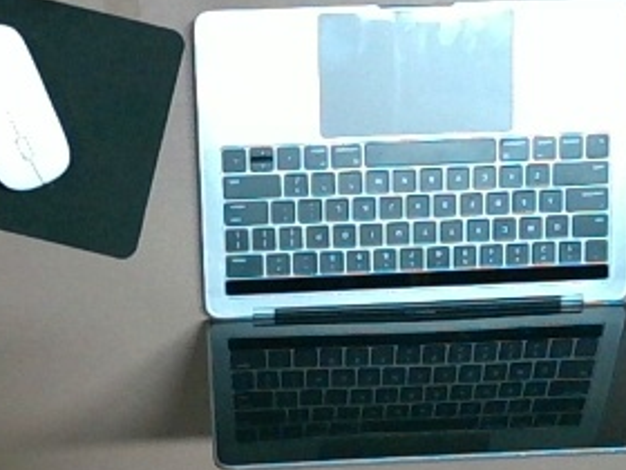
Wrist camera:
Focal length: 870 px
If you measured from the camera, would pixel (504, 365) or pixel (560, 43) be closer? Pixel (504, 365) is closer.
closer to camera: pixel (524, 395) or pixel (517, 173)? I'd say pixel (524, 395).
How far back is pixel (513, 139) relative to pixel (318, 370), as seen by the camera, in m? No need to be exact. Pixel (513, 139) is farther by 0.10 meters.
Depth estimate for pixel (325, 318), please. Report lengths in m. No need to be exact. Depth: 0.62 meters.
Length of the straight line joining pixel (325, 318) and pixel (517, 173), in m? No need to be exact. Around 0.17 meters.
